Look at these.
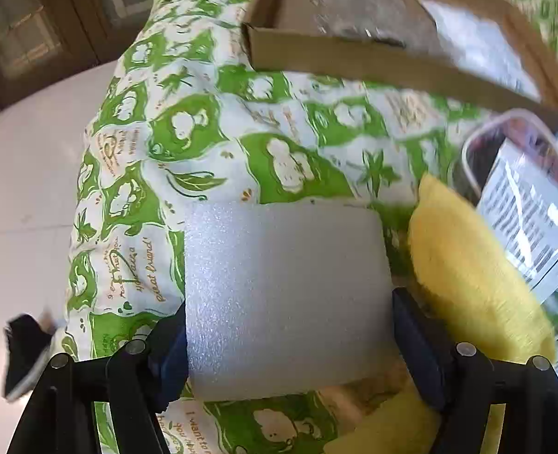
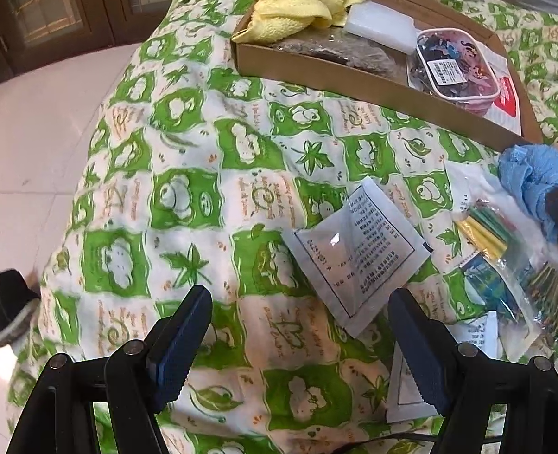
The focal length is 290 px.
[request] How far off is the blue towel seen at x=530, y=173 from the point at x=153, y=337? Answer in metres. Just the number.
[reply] 0.275
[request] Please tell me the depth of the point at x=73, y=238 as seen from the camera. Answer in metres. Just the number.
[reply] 0.145
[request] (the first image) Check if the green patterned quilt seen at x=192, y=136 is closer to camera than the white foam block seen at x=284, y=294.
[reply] No
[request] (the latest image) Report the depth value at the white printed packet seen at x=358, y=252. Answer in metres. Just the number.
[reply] 0.163
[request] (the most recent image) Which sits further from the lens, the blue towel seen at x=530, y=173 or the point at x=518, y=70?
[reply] point at x=518, y=70
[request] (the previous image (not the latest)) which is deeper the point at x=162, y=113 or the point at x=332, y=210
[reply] point at x=162, y=113
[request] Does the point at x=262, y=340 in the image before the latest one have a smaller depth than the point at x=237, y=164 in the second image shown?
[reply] Yes
